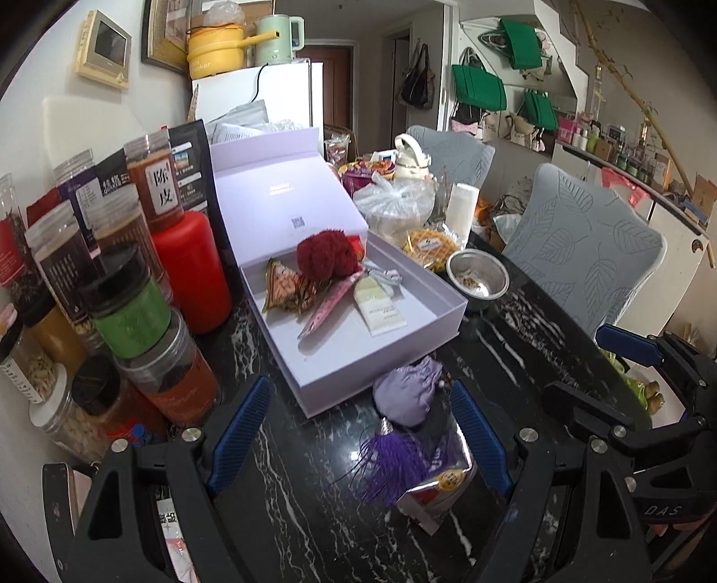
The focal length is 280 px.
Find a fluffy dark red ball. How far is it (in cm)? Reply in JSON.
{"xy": [330, 254], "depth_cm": 33.6}
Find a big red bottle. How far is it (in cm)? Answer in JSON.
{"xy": [188, 269], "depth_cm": 28.0}
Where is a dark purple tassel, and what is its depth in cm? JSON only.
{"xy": [392, 467], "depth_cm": 21.9}
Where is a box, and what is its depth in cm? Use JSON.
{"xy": [430, 298], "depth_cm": 37.6}
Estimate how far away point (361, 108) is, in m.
3.026
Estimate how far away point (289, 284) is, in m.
0.355
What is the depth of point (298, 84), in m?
0.791
